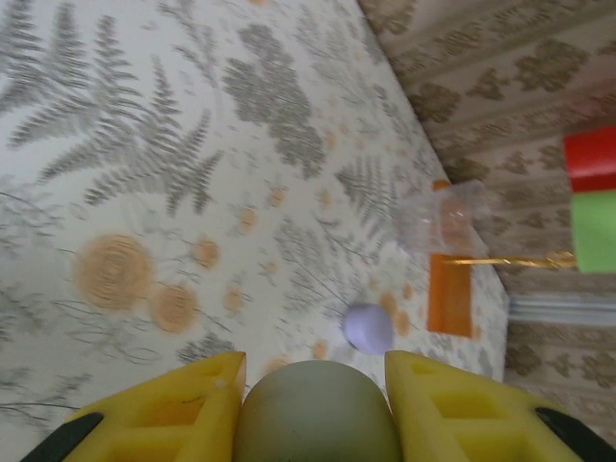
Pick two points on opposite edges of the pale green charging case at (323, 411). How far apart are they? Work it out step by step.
Actual span ≈ 3.3 cm
Edges: (241, 411), (390, 411)
Span in pixels = 390 − 241 = 149 px
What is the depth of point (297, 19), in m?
0.33
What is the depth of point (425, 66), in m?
0.47
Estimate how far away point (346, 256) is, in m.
0.36
